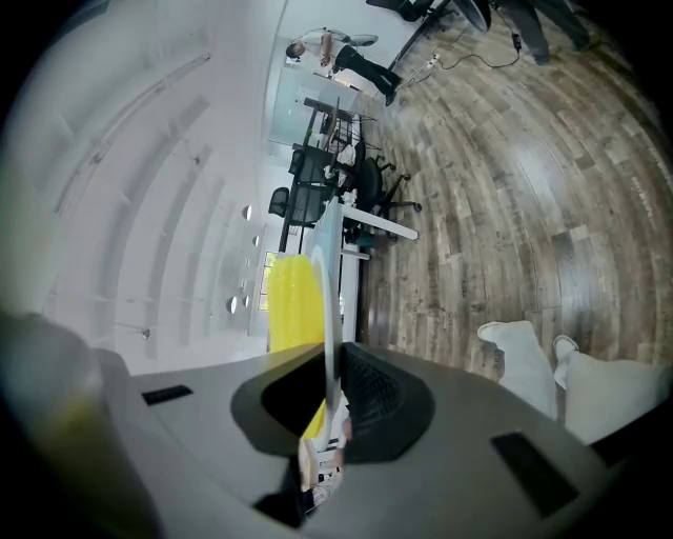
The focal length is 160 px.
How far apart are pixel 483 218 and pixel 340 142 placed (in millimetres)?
1619

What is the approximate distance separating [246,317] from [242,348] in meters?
1.31

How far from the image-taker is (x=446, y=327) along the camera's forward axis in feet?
2.84

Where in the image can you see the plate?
(330, 328)

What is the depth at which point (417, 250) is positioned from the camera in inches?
47.25

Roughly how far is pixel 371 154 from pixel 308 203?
1528mm

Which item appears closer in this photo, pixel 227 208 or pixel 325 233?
pixel 325 233

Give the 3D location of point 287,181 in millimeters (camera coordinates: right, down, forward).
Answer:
(-1691, -2912, 4889)

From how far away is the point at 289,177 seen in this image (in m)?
4.81

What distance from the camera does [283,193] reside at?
145.1 cm

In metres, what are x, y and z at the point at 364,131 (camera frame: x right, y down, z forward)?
(0.520, -2.647, 2.512)

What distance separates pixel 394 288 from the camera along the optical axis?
138.9 centimetres

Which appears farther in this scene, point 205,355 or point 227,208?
point 227,208

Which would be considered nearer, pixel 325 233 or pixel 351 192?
pixel 325 233

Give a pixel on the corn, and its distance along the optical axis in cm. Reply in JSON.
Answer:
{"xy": [296, 306], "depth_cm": 10.7}

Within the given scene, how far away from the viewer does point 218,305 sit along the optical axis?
477.9 cm

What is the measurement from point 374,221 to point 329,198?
660 mm

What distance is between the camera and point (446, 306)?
2.955 ft

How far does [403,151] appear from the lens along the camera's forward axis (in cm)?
145.3
